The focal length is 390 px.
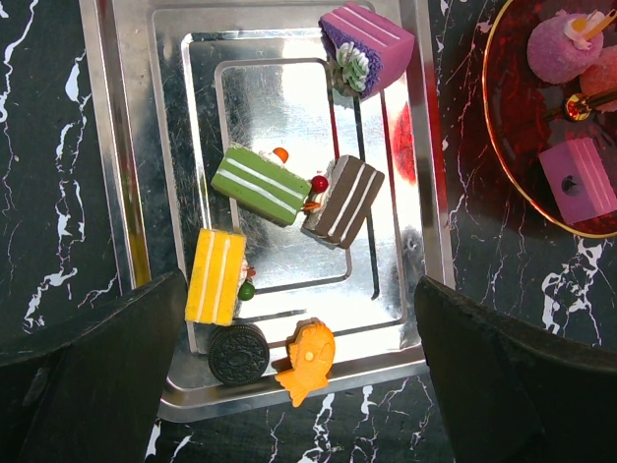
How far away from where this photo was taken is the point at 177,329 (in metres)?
0.141

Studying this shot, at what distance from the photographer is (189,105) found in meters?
0.284

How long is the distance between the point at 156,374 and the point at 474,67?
0.341m

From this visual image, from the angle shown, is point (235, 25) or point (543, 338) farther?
point (235, 25)

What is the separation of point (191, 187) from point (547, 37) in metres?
0.311

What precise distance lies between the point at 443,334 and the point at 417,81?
0.834 feet

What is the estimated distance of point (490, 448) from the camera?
8.8cm

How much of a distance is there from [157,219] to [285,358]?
145 millimetres

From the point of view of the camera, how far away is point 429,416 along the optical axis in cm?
33.3

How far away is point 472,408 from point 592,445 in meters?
0.038

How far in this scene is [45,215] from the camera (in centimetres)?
26.8

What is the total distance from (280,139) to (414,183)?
11.7 cm

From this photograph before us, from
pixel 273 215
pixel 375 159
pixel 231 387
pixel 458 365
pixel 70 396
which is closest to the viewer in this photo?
pixel 70 396

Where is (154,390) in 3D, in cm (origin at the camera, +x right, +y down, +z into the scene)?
(-4.8, 5.0, 11.9)

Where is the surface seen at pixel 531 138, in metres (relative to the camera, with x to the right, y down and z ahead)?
(0.198, -0.083, 0.342)

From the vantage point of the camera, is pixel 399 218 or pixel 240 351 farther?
pixel 399 218

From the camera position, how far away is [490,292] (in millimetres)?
341

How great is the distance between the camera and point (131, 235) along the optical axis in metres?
0.275

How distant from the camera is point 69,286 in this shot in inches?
10.73

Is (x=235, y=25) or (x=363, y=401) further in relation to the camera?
(x=363, y=401)

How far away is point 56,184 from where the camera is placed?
10.58 inches

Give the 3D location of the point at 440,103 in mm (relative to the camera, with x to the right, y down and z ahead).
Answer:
(111, -108, 326)

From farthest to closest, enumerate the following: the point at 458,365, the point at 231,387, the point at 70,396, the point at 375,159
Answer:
1. the point at 375,159
2. the point at 231,387
3. the point at 458,365
4. the point at 70,396
